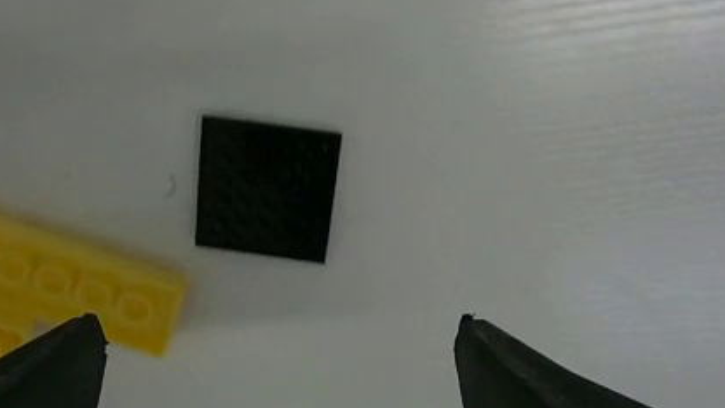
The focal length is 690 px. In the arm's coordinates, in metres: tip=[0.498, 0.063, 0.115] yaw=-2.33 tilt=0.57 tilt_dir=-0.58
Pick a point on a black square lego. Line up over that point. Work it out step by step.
Black square lego: pixel (269, 187)
Going straight down, the gripper lands at: (319, 213)
Gap right in the image: about -0.017 m
Gap up in the image: about 0.010 m
Image right, in the arm's axes = (cos(yaw), sin(yaw)) = (cos(-2.33), sin(-2.33)) = (-0.688, -0.725)
Image up, in the arm's axes = (-sin(yaw), cos(yaw)) = (0.725, -0.688)
Move = gap right * image right + gap up * image up = -0.017 * (-0.688, -0.725) + 0.010 * (0.725, -0.688) = (0.019, 0.005) m
Target = tip + move = (0.498, 0.063) + (0.019, 0.005) = (0.517, 0.068) m
Length of the move = sqrt(0.019^2 + 0.005^2) = 0.01965 m
Lined up before moving (within 0.02 m)? 0.01965 < 0.02, so yes
